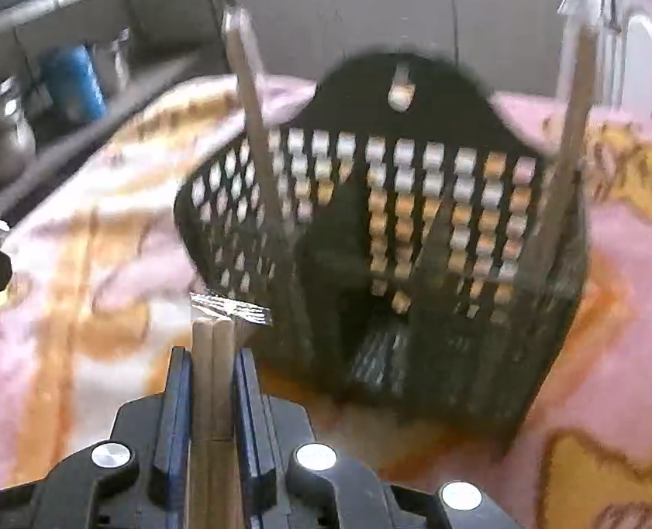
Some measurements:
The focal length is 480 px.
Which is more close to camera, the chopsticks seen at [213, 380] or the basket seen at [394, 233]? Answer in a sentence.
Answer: The chopsticks are closer.
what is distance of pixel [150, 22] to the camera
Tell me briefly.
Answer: Around 163.5 cm.
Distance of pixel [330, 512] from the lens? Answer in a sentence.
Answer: The camera is 6.8 cm from pixel [330, 512].
